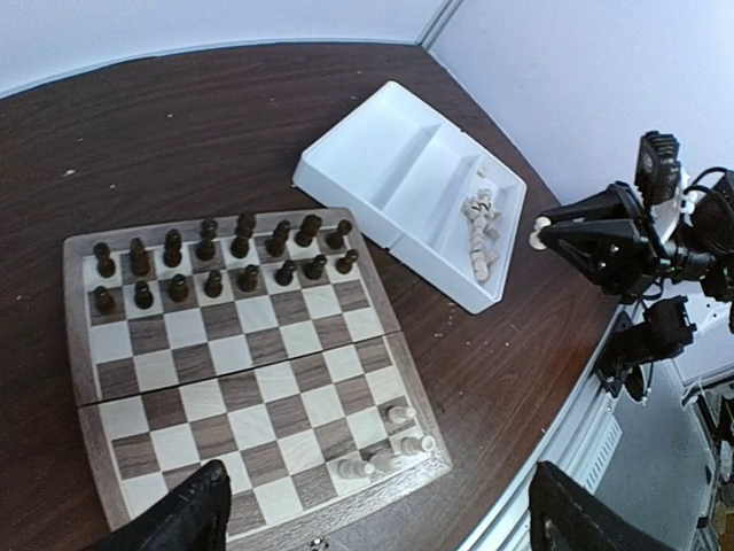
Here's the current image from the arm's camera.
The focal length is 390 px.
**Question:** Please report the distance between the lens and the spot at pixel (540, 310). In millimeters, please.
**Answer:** around 523 mm

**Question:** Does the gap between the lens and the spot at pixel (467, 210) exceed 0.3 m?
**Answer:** yes

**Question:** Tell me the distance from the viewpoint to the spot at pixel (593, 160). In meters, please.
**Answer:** around 0.674 m

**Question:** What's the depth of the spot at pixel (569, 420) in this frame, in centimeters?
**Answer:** around 45.5 cm

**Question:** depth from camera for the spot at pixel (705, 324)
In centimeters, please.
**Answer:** around 42.0 cm

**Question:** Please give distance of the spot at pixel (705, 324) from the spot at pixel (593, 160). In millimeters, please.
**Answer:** around 404 mm

